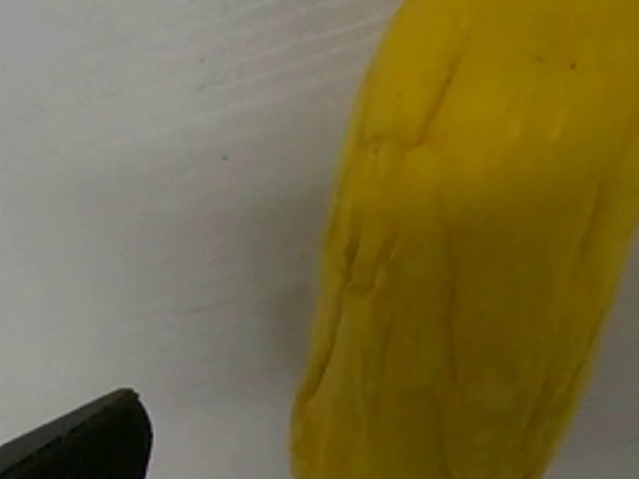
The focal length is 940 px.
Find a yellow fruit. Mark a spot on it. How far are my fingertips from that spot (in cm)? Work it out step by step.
Where the fingertips would meet: at (422, 418), depth ≈ 14.9 cm
Yellow fruit: at (498, 228), depth ≈ 12.4 cm
Forward = object depth − fingertip depth = 12.4 − 14.9 = -2.5 cm
Right of the fingertips ≈ 1.1 cm
Down from the fingertips ≈ -2.8 cm
Straight-line distance = √(forward² + right² + down²) = √((-2.5)² + 1.1² + (-2.8)²) = 3.9 cm
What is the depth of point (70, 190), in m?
0.171
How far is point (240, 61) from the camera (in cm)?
15.7
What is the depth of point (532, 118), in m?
0.118
